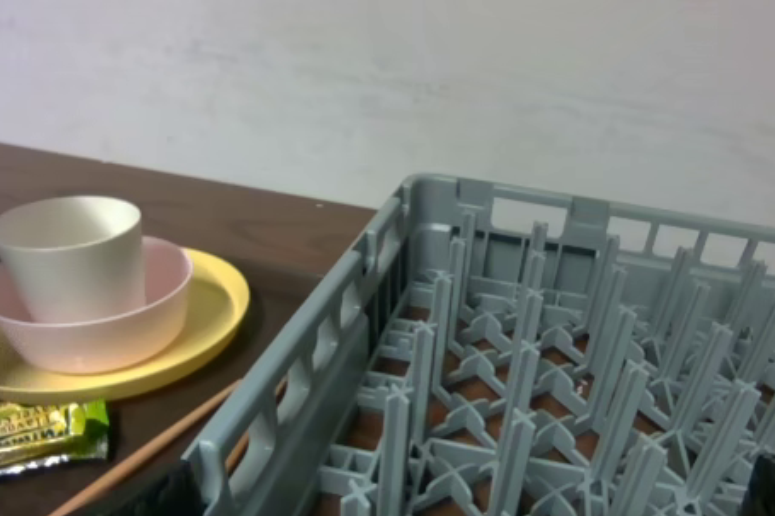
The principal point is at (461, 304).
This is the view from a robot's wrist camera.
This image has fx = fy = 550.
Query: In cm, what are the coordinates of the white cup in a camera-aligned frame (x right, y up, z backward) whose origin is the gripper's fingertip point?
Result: (-20.8, 5.0, -21.9)
